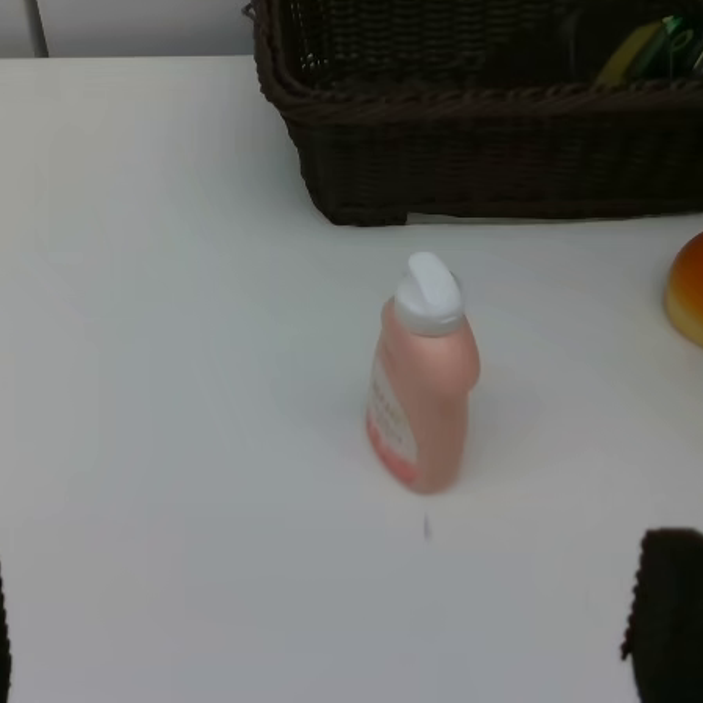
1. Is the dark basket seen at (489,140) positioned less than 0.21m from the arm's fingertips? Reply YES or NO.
NO
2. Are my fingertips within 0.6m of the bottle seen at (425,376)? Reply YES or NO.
YES
